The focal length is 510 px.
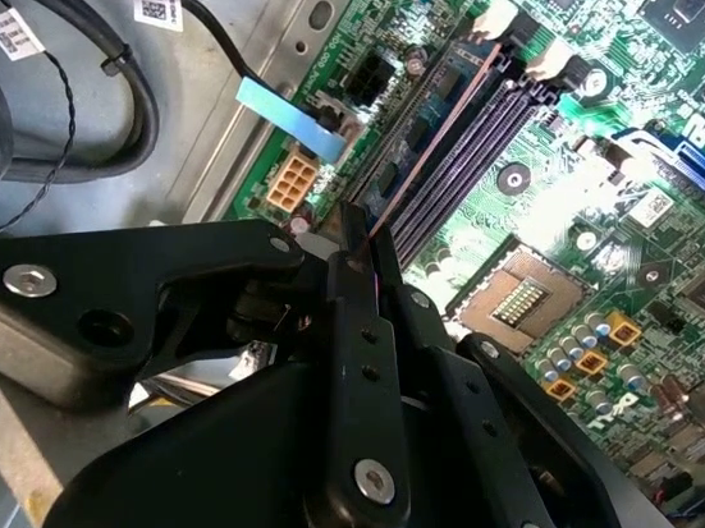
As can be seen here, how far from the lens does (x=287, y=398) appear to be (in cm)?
8.0

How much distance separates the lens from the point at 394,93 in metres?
0.159

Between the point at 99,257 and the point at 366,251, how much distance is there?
0.074m

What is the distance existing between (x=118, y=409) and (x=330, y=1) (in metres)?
0.138

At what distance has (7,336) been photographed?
0.063 m

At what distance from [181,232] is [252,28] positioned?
97 mm

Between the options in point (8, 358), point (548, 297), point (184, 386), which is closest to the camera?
point (8, 358)

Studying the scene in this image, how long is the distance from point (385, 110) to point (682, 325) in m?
0.151

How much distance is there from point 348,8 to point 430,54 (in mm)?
29

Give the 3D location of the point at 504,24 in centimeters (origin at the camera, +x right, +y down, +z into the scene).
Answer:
(4.2, -6.5, 13.7)

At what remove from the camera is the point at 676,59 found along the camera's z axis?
0.534 ft

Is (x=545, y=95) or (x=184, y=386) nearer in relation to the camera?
(x=545, y=95)

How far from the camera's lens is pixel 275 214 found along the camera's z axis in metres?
0.178

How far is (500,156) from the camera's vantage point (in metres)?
0.176

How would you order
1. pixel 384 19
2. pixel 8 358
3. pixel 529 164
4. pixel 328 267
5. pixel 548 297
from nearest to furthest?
pixel 8 358, pixel 328 267, pixel 384 19, pixel 529 164, pixel 548 297

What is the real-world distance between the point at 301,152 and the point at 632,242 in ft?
0.435

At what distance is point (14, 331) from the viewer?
63mm

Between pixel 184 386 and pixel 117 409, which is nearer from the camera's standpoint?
pixel 117 409

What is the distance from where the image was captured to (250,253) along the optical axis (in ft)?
0.339

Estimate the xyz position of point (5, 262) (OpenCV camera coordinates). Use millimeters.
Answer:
(-49, 0, 69)

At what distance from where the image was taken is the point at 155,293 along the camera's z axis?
80 mm

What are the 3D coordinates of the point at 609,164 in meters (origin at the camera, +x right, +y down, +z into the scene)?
(0.090, -0.035, 0.179)

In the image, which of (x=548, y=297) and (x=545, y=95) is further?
(x=548, y=297)
